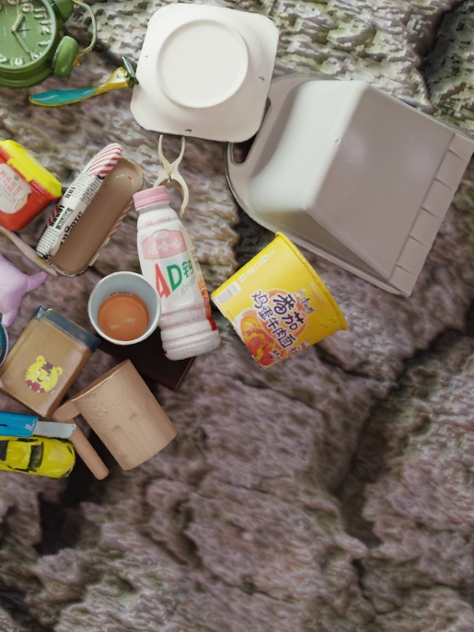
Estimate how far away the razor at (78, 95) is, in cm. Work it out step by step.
Edge pixels: (33, 104), (131, 64)
True span across the line of sight ≈ 12.9 cm
Apparent span = sqrt((131 - 33)^2 + (104 - 64)^2) = 106 px
Focal length ≈ 840 px
Distance from the camera = focal length * true span / apparent span = 840 * 12.9 / 106 = 102.2 cm
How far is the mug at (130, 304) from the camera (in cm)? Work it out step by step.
Edge pixels: (122, 271), (122, 345)
True span across the line of sight ≈ 8.4 cm
Apparent span = 345 - 271 = 74 px
Distance from the camera = focal length * true span / apparent span = 840 * 8.4 / 74 = 95.4 cm
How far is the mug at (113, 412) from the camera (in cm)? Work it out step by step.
Edge pixels: (76, 452), (154, 396)
True span across the line of sight ≈ 11.3 cm
Apparent span = sqrt((154 - 76)^2 + (452 - 396)^2) = 96 px
Distance from the camera = focal length * true span / apparent span = 840 * 11.3 / 96 = 98.9 cm
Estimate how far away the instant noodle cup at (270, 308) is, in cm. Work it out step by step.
Edge pixels: (277, 233), (346, 329)
True span across the line of sight ≈ 13.8 cm
Apparent span = sqrt((346 - 277)^2 + (329 - 233)^2) = 118 px
Distance from the camera = focal length * true span / apparent span = 840 * 13.8 / 118 = 98.2 cm
